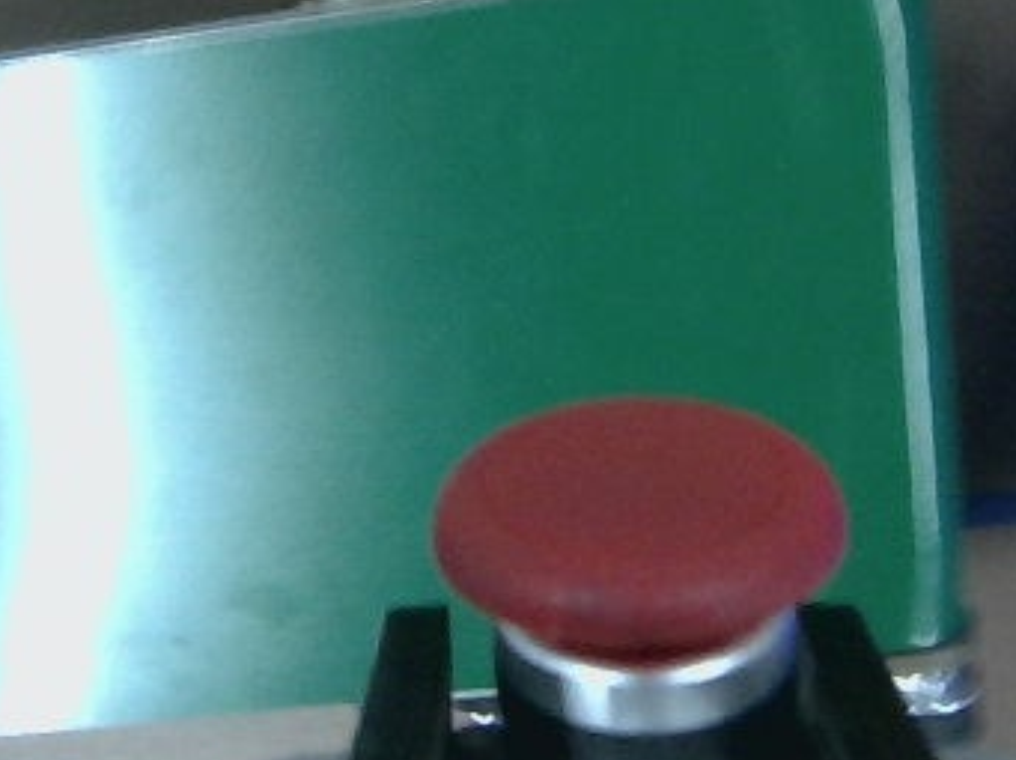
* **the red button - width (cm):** 4
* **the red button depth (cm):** 14
